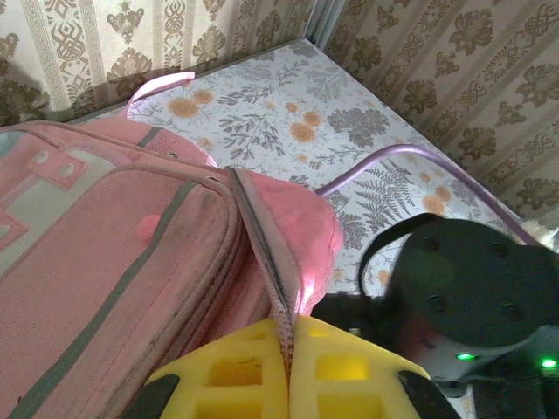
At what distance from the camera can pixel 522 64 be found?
0.530 meters

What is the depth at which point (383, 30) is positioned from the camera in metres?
0.646

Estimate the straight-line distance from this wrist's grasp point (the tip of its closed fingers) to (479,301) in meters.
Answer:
0.081

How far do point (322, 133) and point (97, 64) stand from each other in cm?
32.6

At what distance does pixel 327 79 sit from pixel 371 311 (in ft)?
1.726

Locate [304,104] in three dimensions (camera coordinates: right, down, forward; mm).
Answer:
(37, -178, 572)

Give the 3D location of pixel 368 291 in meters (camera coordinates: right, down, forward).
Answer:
(0.106, 0.100, 0.420)

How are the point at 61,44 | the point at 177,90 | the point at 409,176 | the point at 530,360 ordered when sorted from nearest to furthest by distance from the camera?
the point at 530,360 < the point at 61,44 < the point at 177,90 < the point at 409,176

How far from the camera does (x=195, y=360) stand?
0.225 feet

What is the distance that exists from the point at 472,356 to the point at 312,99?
0.526 m

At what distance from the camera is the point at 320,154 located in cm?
52.0

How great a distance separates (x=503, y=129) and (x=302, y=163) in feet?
1.251

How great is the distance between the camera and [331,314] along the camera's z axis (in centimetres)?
20.3

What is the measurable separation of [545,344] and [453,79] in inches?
23.49

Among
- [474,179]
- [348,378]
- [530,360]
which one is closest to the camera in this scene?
[348,378]

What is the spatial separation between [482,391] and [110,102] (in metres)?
0.512

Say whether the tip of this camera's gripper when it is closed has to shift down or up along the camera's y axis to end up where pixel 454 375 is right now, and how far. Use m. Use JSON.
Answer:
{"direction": "down", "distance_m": 0.036}

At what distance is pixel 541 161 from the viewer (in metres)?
0.582

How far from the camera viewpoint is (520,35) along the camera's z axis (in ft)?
1.688

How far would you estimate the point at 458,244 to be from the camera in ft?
0.469

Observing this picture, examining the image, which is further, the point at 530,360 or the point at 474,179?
the point at 474,179

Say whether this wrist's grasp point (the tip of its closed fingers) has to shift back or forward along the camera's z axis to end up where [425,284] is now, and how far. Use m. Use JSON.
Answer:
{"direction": "forward", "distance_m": 0.040}

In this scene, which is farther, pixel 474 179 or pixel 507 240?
pixel 474 179

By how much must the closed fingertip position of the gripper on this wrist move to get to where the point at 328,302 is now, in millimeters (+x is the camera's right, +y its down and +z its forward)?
(27, 23, 117)

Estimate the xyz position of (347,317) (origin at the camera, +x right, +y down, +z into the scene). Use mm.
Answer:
(38, 63, 201)

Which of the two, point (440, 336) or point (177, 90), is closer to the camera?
point (440, 336)

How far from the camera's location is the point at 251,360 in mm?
72
